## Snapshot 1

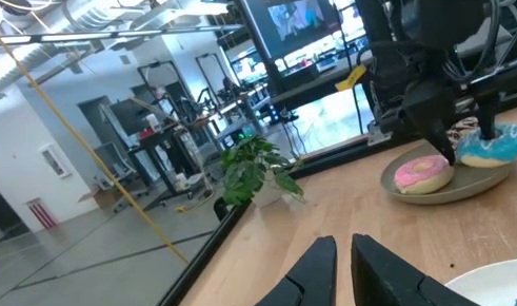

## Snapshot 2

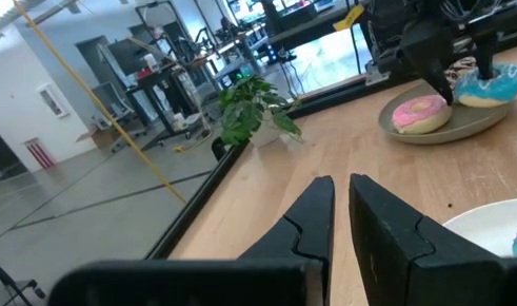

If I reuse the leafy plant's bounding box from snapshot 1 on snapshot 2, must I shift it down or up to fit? up
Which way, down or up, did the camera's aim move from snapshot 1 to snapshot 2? down
